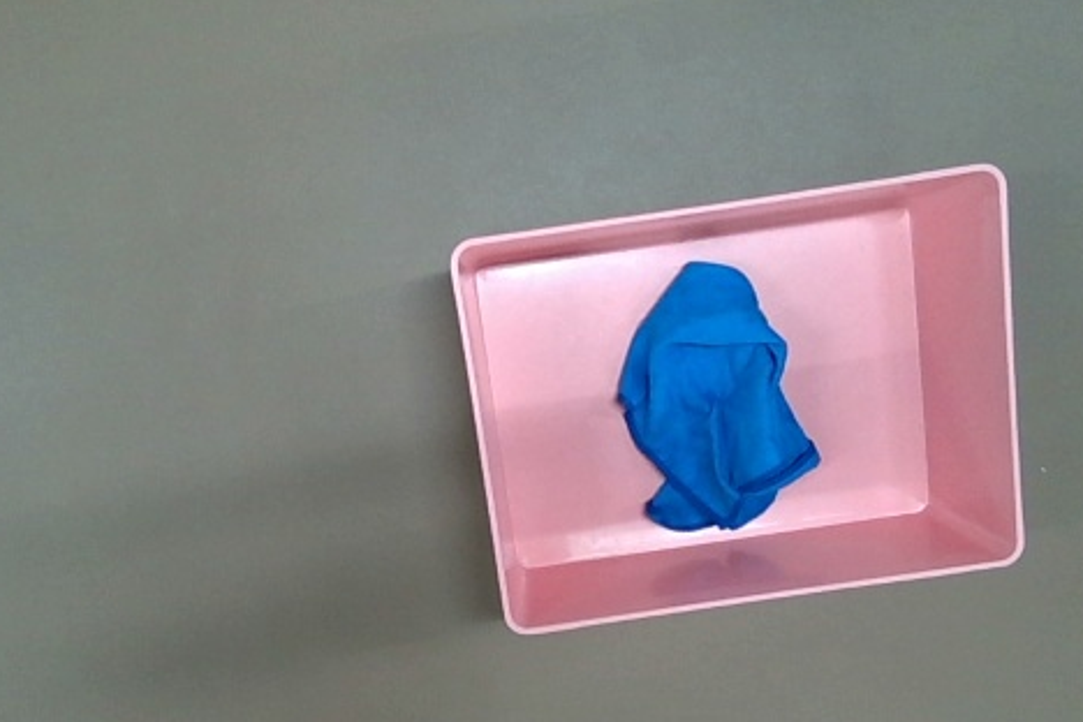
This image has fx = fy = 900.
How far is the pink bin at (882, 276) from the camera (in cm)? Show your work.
True span: about 33.6 cm
Opposite edges: (479, 440), (1013, 361)
Span in pixels = sqrt((1013 - 479)^2 + (440 - 361)^2) = 540 px
Distance = focal length * true span / span in pixels = 900 * 33.6 / 540 = 56.0 cm
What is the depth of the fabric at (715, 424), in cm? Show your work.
True span: about 17.0 cm
Opposite edges: (673, 282), (744, 521)
Span in pixels = sqrt((744 - 673)^2 + (521 - 282)^2) = 249 px
Distance = focal length * true span / span in pixels = 900 * 17.0 / 249 = 61.4 cm
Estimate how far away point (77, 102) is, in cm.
59.5
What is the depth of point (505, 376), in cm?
62.8
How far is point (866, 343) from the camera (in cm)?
62.3
